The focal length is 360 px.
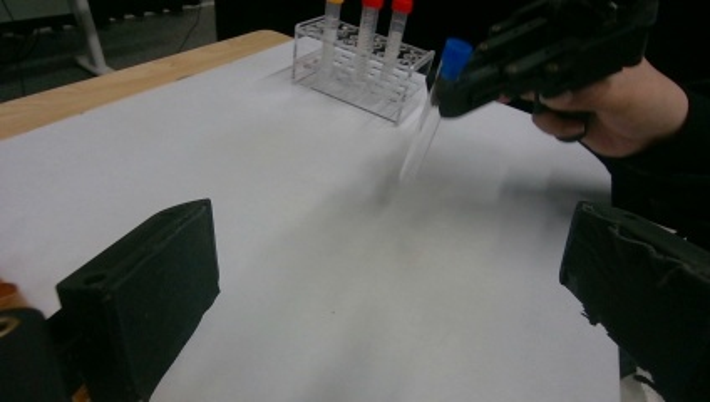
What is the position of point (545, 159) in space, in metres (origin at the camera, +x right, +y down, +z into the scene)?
(0.231, -0.051, 0.441)

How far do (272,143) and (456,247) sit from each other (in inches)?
8.10

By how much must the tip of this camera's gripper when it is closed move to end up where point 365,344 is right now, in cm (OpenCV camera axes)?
(-0.3, 8.2, 11.5)

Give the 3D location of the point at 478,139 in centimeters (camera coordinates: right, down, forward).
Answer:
(15.2, -7.7, 45.0)

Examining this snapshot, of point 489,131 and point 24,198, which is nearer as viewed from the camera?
point 24,198

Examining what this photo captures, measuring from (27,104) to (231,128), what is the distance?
218mm

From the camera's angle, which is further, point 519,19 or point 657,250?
point 519,19

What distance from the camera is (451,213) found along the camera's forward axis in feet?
1.11

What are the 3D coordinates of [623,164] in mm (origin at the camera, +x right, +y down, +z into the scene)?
(233, -32, 313)

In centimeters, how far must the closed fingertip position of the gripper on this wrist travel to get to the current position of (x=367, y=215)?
20.3

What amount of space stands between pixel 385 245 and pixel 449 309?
0.07 meters

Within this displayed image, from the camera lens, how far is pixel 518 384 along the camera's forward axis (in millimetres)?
226

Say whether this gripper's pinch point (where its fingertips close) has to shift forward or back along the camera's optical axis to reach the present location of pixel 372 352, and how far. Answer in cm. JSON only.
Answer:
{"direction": "forward", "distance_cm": 11.2}

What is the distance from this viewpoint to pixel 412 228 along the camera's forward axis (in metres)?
0.31

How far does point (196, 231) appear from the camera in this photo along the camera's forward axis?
79mm

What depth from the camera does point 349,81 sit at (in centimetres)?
45.7

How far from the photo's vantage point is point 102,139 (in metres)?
0.33

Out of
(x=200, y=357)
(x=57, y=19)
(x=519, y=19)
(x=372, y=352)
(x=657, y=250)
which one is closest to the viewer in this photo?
(x=657, y=250)

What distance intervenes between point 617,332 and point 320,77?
44.0cm

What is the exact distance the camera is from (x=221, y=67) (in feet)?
1.56

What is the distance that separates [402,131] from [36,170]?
1.146 ft

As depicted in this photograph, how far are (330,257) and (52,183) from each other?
0.22 m

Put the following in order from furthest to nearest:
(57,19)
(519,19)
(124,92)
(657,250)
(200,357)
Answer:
(57,19)
(124,92)
(519,19)
(200,357)
(657,250)

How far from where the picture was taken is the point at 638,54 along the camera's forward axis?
220 mm

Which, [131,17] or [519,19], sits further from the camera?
[131,17]

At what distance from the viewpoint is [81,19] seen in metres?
1.42

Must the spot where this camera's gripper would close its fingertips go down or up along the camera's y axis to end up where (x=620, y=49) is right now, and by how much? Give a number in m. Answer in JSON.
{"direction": "up", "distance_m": 0.099}
